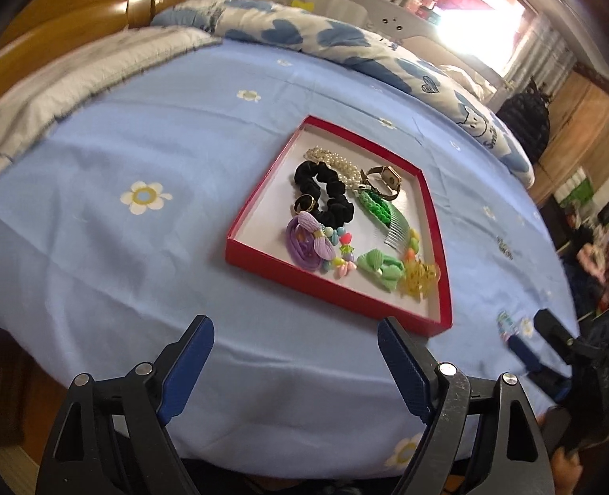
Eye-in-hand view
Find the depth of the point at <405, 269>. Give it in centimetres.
23
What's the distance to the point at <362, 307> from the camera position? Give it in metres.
0.19
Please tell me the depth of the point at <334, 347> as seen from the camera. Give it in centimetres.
17
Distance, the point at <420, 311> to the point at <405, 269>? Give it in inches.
2
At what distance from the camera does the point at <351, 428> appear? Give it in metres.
0.15
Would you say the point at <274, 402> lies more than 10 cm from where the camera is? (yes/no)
yes
